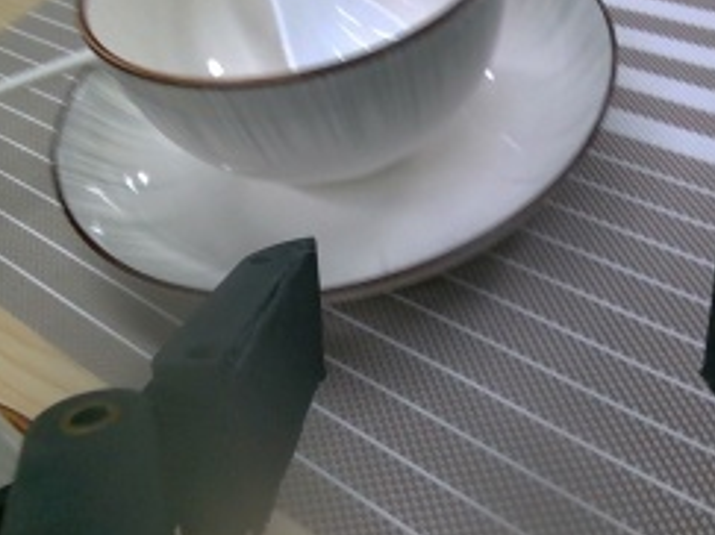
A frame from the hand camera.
Looking through the camera, the bowl located at column 325, row 74 is about 13.7 cm away.
In camera coordinates, point column 366, row 177 has a depth of 21.2 cm.
The saucer located at column 531, row 121 lies at a distance from the bowl located at column 325, row 74 of about 9.0 cm.
The saucer located at column 531, row 121 lies at roughly 20.1 cm from the camera.
